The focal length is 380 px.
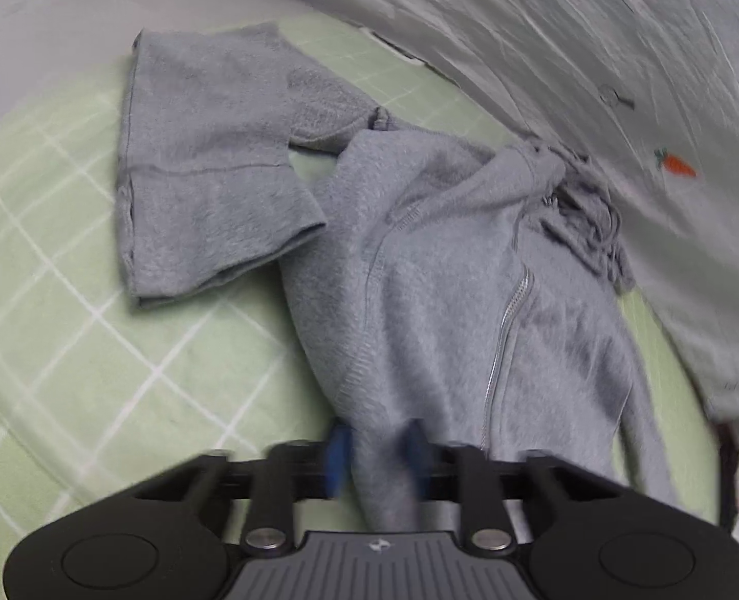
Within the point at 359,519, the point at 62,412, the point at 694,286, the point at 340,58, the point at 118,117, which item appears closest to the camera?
the point at 62,412

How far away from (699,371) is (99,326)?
0.839 m

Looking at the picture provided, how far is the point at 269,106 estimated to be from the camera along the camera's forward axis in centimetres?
23.3

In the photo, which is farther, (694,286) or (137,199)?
(694,286)

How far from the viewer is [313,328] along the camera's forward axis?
161 millimetres

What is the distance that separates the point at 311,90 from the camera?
10.56 inches

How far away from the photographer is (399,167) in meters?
0.228

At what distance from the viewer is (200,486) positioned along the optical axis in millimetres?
69

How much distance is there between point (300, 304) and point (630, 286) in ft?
1.612

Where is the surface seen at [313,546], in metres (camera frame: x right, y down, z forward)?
(-0.009, 0.040, 0.053)

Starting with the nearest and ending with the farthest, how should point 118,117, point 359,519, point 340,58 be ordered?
point 359,519
point 118,117
point 340,58

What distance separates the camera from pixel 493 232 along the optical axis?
0.921 feet

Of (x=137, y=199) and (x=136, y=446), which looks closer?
(x=136, y=446)

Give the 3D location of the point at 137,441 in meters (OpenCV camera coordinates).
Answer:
(-0.088, 0.051, 0.118)

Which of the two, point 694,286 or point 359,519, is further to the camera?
point 694,286

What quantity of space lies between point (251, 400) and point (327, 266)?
0.068 meters

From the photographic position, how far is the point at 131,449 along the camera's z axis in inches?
4.52

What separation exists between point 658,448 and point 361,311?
423mm

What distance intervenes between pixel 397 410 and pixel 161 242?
12.5 cm

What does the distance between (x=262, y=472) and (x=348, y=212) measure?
13.9 centimetres

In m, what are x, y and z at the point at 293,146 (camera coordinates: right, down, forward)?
(-0.050, -0.102, 0.237)

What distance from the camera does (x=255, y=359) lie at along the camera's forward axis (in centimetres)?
16.0

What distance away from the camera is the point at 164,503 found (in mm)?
60
